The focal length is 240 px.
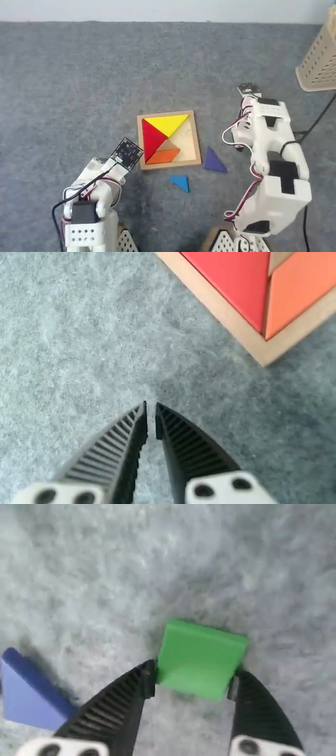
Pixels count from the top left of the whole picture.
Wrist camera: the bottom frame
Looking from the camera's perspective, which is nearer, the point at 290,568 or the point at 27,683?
the point at 290,568

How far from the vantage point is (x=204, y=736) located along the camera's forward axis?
0.472 feet

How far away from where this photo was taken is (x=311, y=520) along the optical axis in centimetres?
8.5

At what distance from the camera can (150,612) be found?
107 millimetres

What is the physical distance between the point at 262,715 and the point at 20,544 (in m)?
0.113

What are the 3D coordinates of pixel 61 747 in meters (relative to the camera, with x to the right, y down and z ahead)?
(-0.031, 0.036, 0.071)

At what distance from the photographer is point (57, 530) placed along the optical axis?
0.299 ft

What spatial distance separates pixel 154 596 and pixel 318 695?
0.328 feet

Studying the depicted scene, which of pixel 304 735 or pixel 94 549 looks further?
pixel 304 735

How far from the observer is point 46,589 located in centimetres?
10.4

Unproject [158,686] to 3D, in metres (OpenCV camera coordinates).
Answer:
(-0.003, 0.032, 0.127)

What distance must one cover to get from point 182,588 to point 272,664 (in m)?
0.059

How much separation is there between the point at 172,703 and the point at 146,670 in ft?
0.114

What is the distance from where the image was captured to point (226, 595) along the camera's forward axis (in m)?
0.101

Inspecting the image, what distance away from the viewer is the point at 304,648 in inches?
4.37

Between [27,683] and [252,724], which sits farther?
[27,683]

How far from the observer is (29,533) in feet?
0.303
